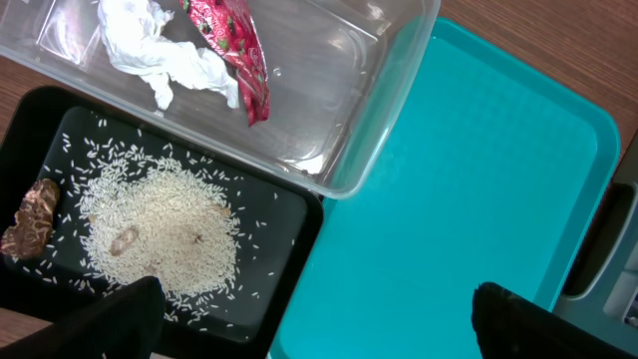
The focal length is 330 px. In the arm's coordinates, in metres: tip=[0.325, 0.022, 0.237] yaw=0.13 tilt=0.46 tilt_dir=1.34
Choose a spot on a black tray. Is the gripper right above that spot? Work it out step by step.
Black tray: at (54, 113)
Going straight down, the gripper lands at: (279, 205)
Gap right in the image ~ -0.203 m
Gap up in the image ~ 0.087 m
Image right, in the arm's axes = (cos(yaw), sin(yaw)) = (cos(0.13), sin(0.13)) = (0.992, 0.130)
Image up, in the arm's axes = (-sin(yaw), cos(yaw)) = (-0.130, 0.992)
Move = gap right * image right + gap up * image up = -0.203 * (0.992, 0.130) + 0.087 * (-0.130, 0.992) = (-0.213, 0.060) m
Target = tip + move = (0.325, 0.022) + (-0.213, 0.060) = (0.112, 0.082) m
Length of the move = sqrt((-0.213)**2 + 0.060**2) = 0.221 m
Lined up (within 0.02 m)? 0.221 >= 0.02, so no
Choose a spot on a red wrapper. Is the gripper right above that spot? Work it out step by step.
Red wrapper: at (220, 16)
Going straight down, the gripper lands at: (279, 205)
Gap right in the image ~ -0.053 m
Gap up in the image ~ 0.170 m
Image right, in the arm's axes = (cos(yaw), sin(yaw)) = (cos(0.13), sin(0.13)) = (0.992, 0.130)
Image up, in the arm's axes = (-sin(yaw), cos(yaw)) = (-0.130, 0.992)
Move = gap right * image right + gap up * image up = -0.053 * (0.992, 0.130) + 0.170 * (-0.130, 0.992) = (-0.075, 0.162) m
Target = tip + move = (0.325, 0.022) + (-0.075, 0.162) = (0.250, 0.184) m
Length of the move = sqrt((-0.075)**2 + 0.162**2) = 0.179 m
Lined up (within 0.02 m)? 0.179 >= 0.02, so no
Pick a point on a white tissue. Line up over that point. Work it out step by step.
White tissue: at (158, 59)
Going straight down, the gripper lands at: (279, 205)
Gap right in the image ~ -0.106 m
Gap up in the image ~ 0.131 m
Image right, in the arm's axes = (cos(yaw), sin(yaw)) = (cos(0.13), sin(0.13)) = (0.992, 0.130)
Image up, in the arm's axes = (-sin(yaw), cos(yaw)) = (-0.130, 0.992)
Move = gap right * image right + gap up * image up = -0.106 * (0.992, 0.130) + 0.131 * (-0.130, 0.992) = (-0.122, 0.116) m
Target = tip + move = (0.325, 0.022) + (-0.122, 0.116) = (0.203, 0.138) m
Length of the move = sqrt((-0.122)**2 + 0.116**2) = 0.168 m
Lined up before moving (within 0.02 m)? 0.168 >= 0.02, so no
